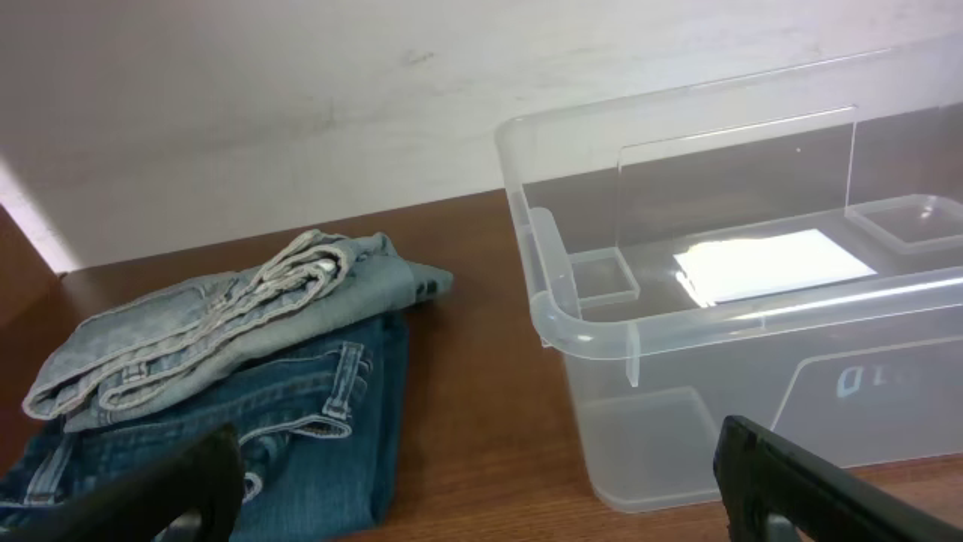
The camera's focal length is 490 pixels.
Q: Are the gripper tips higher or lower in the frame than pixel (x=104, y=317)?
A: lower
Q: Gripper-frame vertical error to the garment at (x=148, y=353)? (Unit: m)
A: 0.113 down
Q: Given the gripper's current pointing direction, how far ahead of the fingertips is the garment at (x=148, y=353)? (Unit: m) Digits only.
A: 0.188
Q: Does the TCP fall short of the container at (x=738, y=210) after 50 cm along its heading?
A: nope
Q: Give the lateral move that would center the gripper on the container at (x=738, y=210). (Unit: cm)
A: 23.2 right
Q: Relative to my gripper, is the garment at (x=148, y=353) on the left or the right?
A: left
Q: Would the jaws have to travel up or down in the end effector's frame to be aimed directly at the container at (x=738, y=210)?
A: down
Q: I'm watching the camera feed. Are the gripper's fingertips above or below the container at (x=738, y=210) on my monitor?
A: below
